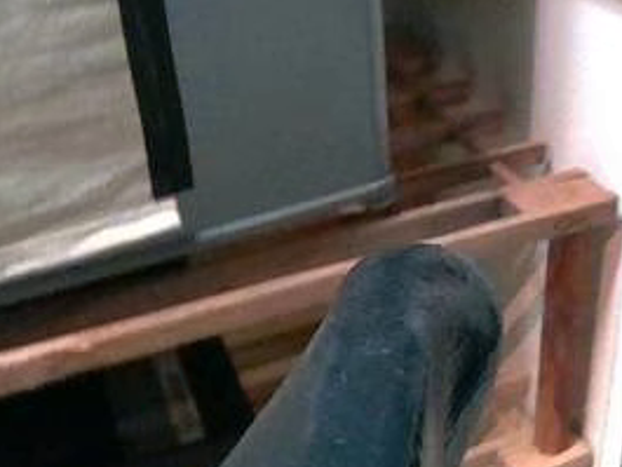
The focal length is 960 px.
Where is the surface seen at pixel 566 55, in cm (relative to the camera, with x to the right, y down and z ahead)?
(12.2, -8.5, 44.3)

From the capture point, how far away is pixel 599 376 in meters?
0.50

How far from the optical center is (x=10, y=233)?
1.113ft

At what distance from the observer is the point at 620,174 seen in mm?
426

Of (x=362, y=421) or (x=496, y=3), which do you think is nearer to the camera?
(x=362, y=421)

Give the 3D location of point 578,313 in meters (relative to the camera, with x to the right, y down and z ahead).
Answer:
(0.137, 0.042, 0.478)

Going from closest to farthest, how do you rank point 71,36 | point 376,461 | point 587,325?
point 376,461, point 71,36, point 587,325

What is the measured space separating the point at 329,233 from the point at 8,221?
12.5 centimetres

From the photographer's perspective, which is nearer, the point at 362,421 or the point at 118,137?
the point at 362,421

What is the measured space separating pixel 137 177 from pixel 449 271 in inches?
10.33

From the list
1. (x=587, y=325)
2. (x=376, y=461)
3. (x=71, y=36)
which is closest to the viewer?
(x=376, y=461)

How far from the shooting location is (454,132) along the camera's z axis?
0.50m

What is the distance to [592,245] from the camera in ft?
1.50

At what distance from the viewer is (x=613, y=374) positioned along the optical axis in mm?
483

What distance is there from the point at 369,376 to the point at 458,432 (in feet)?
0.07

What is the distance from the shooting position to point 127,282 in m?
0.38

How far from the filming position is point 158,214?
0.36m

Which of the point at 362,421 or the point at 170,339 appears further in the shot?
the point at 170,339

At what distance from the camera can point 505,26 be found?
0.49 metres

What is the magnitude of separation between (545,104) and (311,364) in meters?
0.42

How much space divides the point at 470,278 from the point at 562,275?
388 mm

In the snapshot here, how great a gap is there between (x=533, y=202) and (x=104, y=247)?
194 mm

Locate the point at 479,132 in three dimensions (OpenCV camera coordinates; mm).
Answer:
(93, -55, 521)
